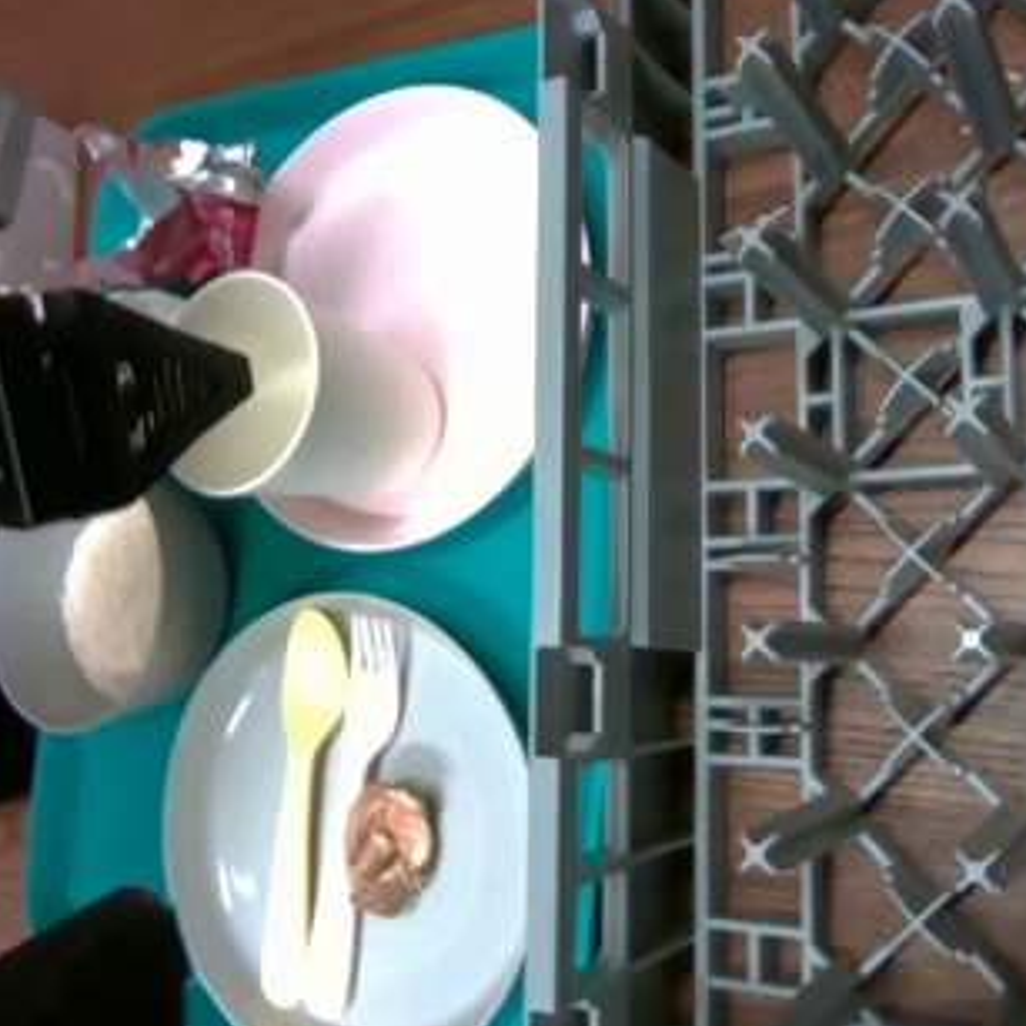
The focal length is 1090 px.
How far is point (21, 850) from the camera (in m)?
0.537
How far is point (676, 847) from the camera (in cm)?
34.1
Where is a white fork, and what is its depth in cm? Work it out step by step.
Location: (379, 686)
Edges: (325, 1016), (381, 619)
Apparent size = sqrt((381 - 325)**2 + (1016 - 619)**2) = 401 px
Actual size ~ 16.1 cm
Depth = focal length * actual size / apparent size = 1090 * 16.1 / 401 = 43.8 cm
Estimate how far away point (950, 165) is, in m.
0.346
